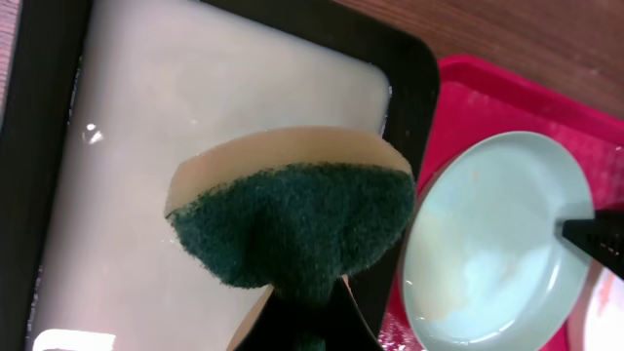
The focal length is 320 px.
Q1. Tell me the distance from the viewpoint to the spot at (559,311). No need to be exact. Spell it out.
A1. twenty-eight centimetres

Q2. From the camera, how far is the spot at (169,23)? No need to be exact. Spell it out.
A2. sixteen centimetres

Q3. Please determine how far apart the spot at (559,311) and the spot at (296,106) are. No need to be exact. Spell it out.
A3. thirty centimetres

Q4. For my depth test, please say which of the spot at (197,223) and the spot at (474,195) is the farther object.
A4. the spot at (474,195)

